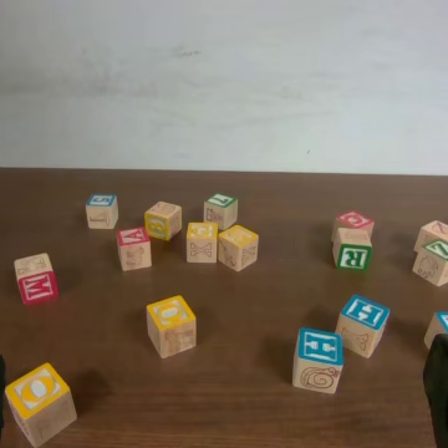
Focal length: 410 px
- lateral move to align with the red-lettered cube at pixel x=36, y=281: Left by 0.145 meters.
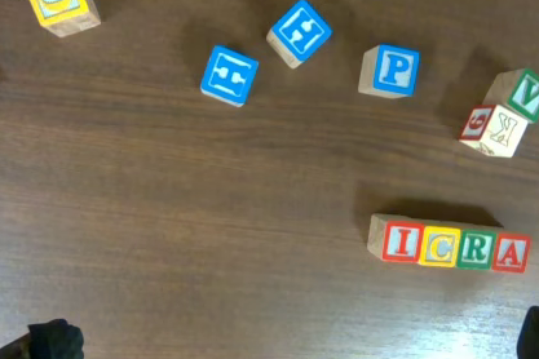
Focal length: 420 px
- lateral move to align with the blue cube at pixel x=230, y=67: Left by 0.036 meters.
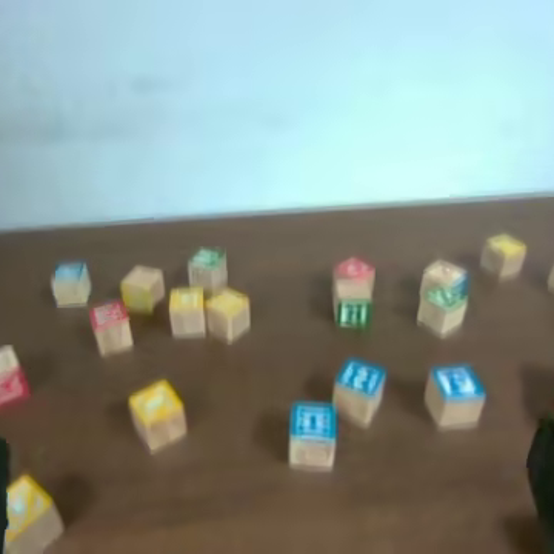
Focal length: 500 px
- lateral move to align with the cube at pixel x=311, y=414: Right by 0.041 meters.
